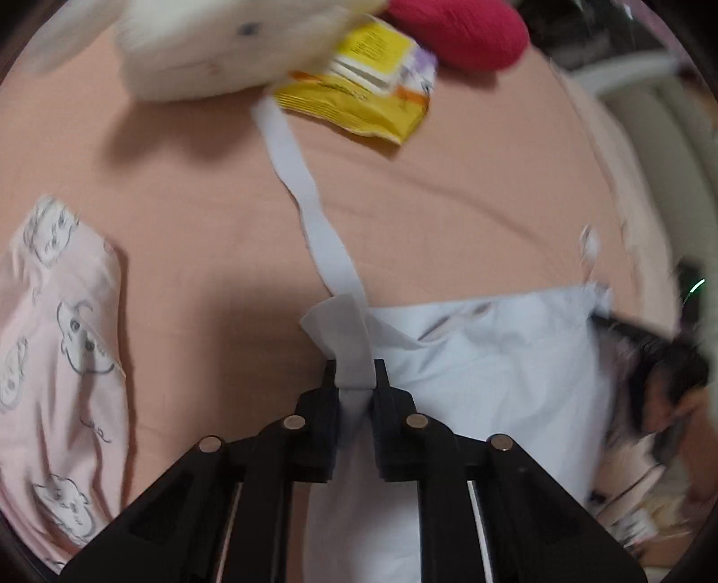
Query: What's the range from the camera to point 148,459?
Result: About 87 mm from the camera.
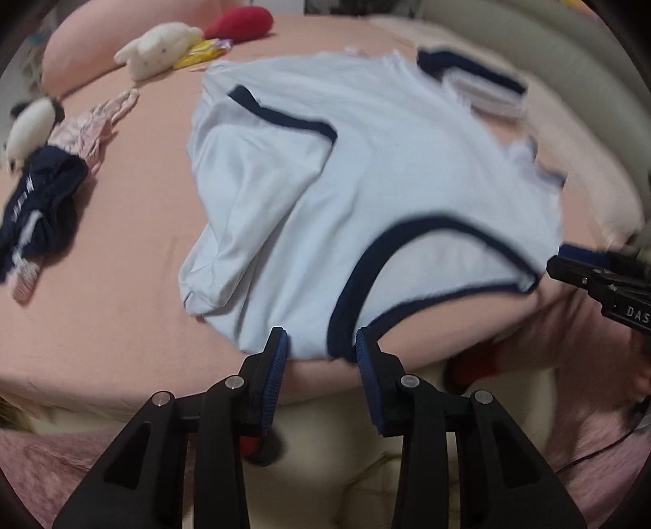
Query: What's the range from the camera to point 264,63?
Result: About 291 mm from the camera.
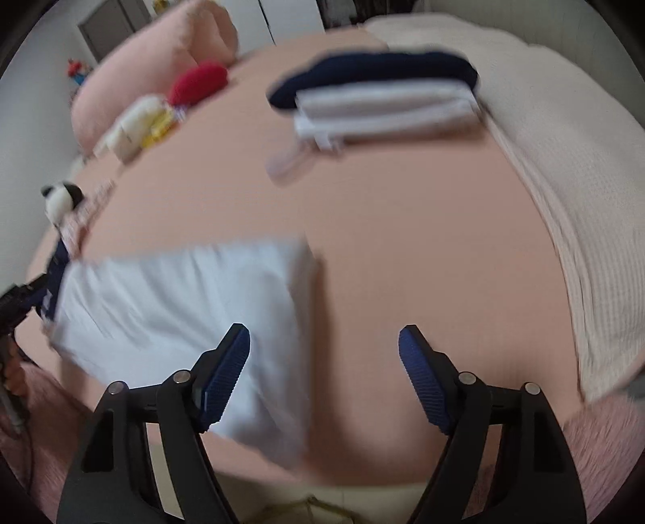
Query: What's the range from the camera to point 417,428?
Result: About 112 mm from the camera.
